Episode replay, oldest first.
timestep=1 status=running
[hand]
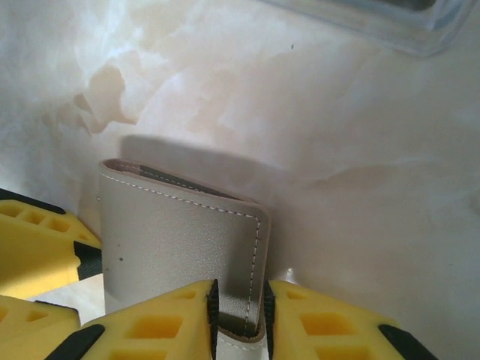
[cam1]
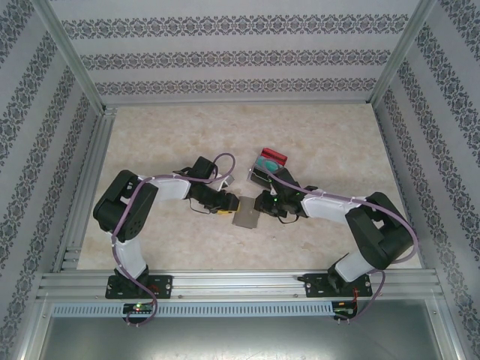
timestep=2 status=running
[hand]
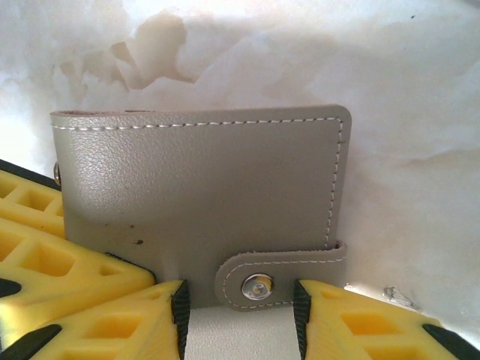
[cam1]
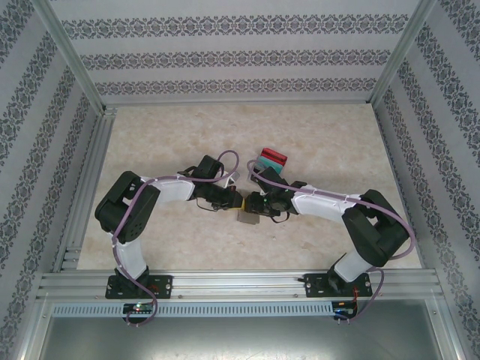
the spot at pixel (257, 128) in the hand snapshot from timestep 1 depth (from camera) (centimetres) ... 10
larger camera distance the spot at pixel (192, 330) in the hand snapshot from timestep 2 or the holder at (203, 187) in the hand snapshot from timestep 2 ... spot at pixel (192, 330) in the hand snapshot from timestep 2
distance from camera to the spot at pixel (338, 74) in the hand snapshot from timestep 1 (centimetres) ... 8
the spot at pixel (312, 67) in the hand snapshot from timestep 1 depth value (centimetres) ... 8
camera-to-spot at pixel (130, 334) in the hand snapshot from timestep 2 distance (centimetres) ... 7
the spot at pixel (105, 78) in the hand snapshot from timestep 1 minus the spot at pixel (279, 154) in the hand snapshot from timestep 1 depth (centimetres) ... 4
